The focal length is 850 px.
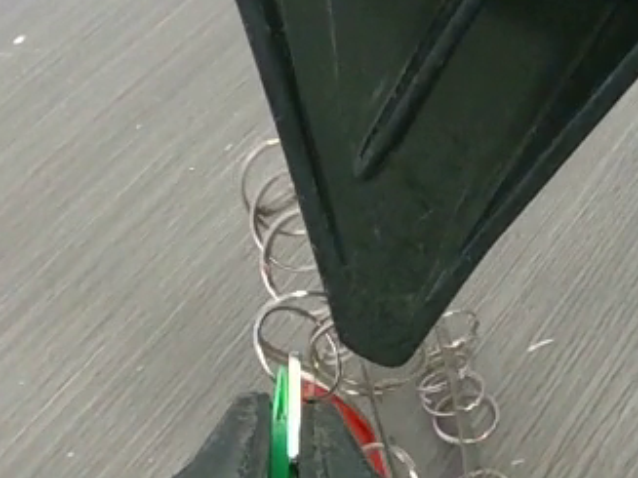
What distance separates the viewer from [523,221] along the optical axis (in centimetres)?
34.9

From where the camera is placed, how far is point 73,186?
0.441 metres

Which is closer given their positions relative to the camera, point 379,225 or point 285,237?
point 379,225

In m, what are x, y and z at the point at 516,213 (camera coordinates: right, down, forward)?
(0.030, -0.004, 0.130)

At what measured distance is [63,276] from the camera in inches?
15.49

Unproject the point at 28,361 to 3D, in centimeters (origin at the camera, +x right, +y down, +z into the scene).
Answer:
(-12.6, 5.4, 35.9)

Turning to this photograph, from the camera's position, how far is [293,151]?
13.0cm

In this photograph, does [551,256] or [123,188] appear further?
[123,188]

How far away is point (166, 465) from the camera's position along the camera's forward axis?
0.305 m

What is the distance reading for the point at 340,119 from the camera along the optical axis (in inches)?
5.08

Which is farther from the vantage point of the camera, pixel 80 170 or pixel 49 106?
pixel 49 106

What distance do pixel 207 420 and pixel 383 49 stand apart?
0.220 meters

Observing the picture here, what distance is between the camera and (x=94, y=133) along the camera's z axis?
0.471m

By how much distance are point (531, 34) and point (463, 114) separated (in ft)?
0.047

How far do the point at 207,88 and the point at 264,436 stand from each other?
0.378 metres

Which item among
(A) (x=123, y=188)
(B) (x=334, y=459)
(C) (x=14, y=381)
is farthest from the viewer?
(A) (x=123, y=188)

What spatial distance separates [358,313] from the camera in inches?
5.58

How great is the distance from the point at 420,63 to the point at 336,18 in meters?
0.014

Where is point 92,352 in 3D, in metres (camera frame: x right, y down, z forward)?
(-0.097, 0.049, 0.355)

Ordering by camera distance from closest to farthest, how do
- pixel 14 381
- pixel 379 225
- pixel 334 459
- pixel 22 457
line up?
pixel 334 459 < pixel 379 225 < pixel 22 457 < pixel 14 381

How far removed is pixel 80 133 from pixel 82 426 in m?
0.202

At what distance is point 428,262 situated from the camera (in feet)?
0.450

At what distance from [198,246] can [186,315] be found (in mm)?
41
